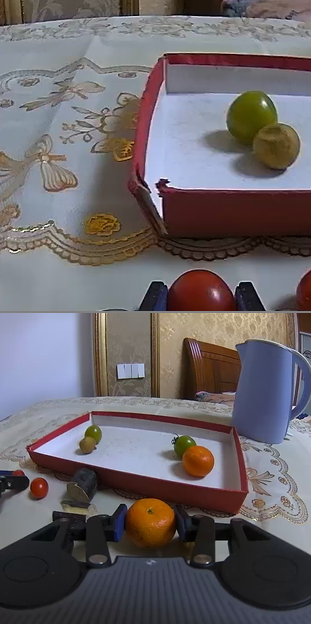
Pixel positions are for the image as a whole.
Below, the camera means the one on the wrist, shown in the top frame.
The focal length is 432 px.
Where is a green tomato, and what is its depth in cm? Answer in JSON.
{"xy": [251, 116], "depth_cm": 27.0}
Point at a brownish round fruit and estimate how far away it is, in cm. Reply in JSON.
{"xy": [277, 147], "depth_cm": 25.0}
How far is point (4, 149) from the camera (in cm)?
27.3
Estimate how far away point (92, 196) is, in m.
0.232
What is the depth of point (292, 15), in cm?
105.4
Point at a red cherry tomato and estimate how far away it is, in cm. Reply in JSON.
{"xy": [201, 306], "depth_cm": 14.1}
